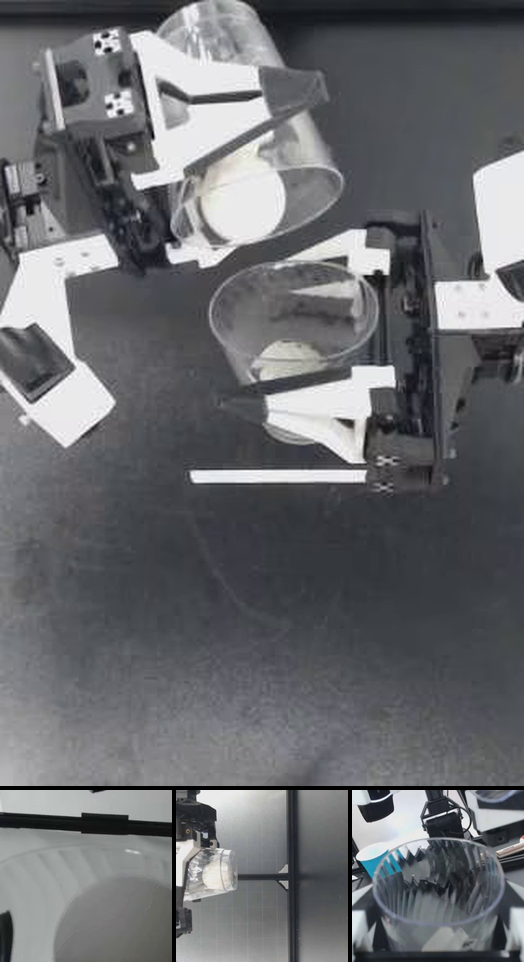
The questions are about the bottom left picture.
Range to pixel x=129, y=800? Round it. 79 cm
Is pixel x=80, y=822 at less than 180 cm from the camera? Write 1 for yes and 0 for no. 1
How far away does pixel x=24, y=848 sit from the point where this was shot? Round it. 76 cm
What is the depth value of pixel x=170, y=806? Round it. 79 cm
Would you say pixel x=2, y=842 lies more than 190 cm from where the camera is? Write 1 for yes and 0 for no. 0
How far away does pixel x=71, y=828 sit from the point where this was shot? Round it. 78 cm
